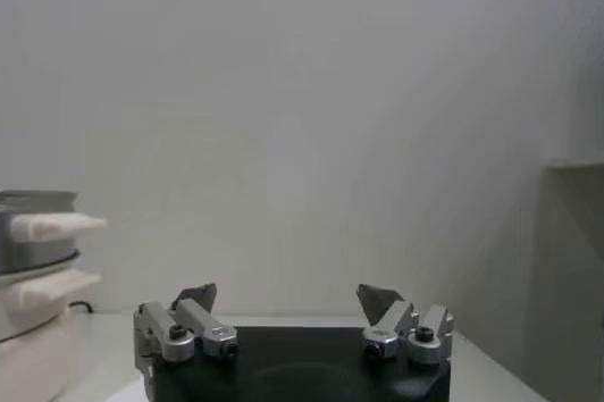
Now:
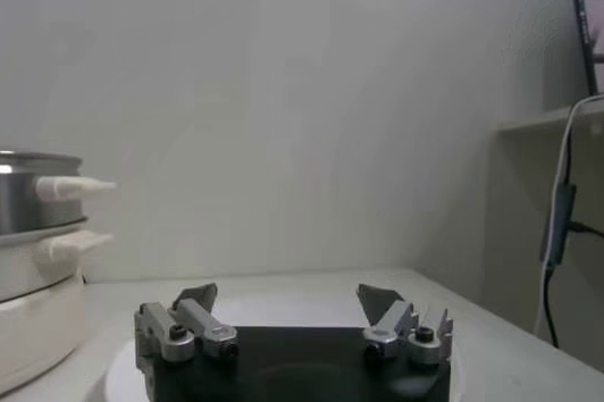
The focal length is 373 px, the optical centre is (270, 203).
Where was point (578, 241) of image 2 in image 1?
out of view
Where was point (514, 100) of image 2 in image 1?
[571, 134]
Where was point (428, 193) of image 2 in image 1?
[466, 236]
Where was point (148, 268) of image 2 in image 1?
[156, 301]
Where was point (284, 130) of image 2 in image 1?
[306, 161]
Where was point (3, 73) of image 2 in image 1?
[29, 98]
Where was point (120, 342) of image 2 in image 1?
[104, 393]
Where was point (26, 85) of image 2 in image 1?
[49, 110]
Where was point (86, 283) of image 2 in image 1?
[90, 311]
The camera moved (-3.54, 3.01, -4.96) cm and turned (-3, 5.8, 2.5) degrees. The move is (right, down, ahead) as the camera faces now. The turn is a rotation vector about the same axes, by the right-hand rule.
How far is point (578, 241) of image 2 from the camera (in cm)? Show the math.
In image 1: out of view, so can't triangulate
Depth by eye: about 79.1 cm
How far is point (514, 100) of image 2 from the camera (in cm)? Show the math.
In image 1: (571, 134)
Lens distortion: small
With the camera's turn undone = (571, 134) rotated by (3, -5.8, -2.5) degrees = (513, 108)
Disparity in y = 108 - 100 = 8 px, too small to triangulate
Depth by eye: about 76.7 cm
